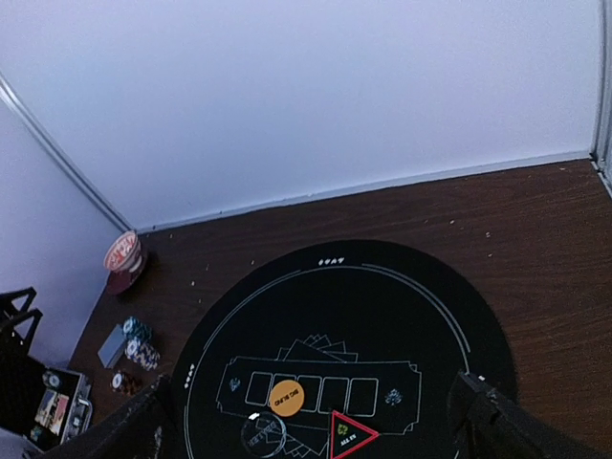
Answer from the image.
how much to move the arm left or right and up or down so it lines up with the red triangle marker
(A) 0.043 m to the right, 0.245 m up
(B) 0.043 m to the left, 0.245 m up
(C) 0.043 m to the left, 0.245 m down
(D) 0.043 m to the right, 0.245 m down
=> (D)
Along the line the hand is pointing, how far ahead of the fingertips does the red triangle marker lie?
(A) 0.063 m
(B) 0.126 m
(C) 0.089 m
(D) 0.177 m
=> (B)
